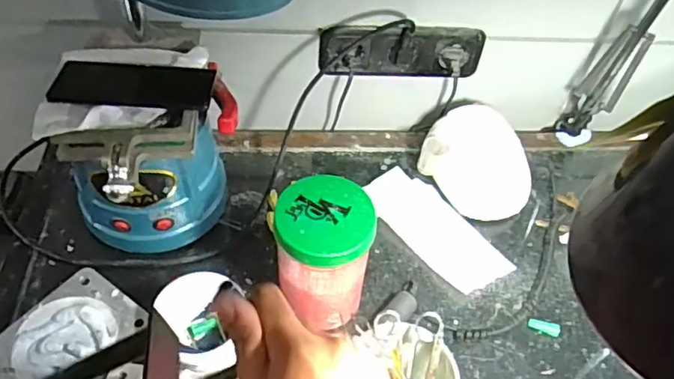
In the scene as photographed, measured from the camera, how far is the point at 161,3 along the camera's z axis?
560 mm

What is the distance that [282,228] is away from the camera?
52.4 centimetres

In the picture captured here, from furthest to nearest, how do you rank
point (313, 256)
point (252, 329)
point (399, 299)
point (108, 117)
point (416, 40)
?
point (416, 40) > point (399, 299) > point (108, 117) > point (313, 256) > point (252, 329)

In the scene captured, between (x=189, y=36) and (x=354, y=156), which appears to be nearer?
(x=189, y=36)

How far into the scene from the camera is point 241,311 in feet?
1.054

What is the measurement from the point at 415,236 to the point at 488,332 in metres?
0.147

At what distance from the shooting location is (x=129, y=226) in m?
0.637

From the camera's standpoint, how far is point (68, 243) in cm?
67.8

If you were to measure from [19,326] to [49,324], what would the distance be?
0.027 meters

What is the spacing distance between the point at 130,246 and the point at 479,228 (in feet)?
1.411

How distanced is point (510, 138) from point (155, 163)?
17.44 inches

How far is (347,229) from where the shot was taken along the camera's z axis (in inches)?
20.74

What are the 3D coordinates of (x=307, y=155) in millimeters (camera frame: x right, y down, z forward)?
(-41, -48, 800)

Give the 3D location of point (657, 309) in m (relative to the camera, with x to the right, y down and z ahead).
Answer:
(0.128, 0.048, 0.227)

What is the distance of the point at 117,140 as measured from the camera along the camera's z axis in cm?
54.3

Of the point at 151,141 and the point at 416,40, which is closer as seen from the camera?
the point at 151,141

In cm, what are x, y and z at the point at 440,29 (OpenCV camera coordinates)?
(13.4, -20.7, 73.9)

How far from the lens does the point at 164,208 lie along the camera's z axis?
638 millimetres

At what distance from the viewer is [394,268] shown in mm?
689

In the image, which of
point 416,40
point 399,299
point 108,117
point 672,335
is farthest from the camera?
point 416,40

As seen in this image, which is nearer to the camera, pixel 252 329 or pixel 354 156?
pixel 252 329

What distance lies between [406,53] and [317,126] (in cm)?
17.3

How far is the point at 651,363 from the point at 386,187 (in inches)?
21.10
